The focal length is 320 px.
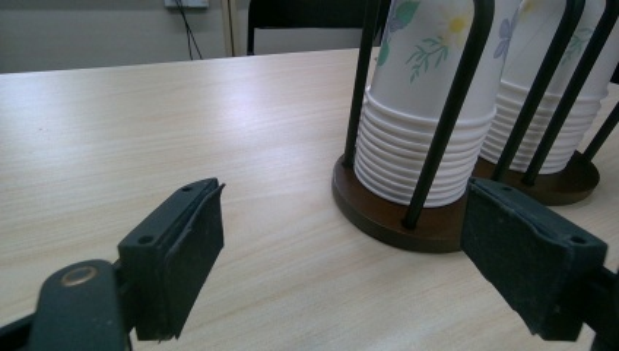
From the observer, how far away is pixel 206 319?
0.444 feet

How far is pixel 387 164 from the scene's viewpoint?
0.178m

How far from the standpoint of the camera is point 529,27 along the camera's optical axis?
19.2 centimetres

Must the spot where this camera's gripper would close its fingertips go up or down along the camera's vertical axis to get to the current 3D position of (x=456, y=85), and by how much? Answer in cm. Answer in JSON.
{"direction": "up", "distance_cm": 4.2}

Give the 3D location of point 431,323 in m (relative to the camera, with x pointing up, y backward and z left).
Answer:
(-0.065, -0.138, -0.053)

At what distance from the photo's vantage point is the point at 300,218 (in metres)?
0.190

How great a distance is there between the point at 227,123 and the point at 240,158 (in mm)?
63

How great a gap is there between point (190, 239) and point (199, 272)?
12mm

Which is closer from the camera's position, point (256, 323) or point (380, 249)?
point (256, 323)

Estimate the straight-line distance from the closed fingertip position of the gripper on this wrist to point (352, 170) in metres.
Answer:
0.101

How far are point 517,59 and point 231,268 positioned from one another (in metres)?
0.213

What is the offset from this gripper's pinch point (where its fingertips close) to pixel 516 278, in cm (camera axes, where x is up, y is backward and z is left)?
(-1.6, 4.2, -3.7)

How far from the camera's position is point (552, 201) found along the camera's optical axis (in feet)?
0.676

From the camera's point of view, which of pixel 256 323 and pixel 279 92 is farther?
pixel 279 92

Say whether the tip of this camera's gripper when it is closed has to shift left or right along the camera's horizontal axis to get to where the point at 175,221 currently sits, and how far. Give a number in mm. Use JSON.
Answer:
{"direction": "left", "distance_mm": 40}

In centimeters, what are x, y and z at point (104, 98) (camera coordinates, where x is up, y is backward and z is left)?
(8.0, -32.5, 21.2)

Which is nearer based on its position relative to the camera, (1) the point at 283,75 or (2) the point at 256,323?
(2) the point at 256,323

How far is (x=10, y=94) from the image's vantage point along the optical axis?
32.4 centimetres

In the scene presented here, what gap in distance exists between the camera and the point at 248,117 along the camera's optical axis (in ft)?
0.997

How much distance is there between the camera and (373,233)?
0.581 feet

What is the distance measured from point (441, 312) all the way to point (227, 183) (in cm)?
14.9

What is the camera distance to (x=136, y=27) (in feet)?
4.116

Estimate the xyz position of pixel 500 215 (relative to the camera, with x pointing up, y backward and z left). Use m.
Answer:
(-0.010, -0.077, -0.046)

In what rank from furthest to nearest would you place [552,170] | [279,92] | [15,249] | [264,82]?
1. [264,82]
2. [279,92]
3. [552,170]
4. [15,249]

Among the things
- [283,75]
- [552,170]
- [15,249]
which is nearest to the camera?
[15,249]

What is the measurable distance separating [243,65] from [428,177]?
0.364m
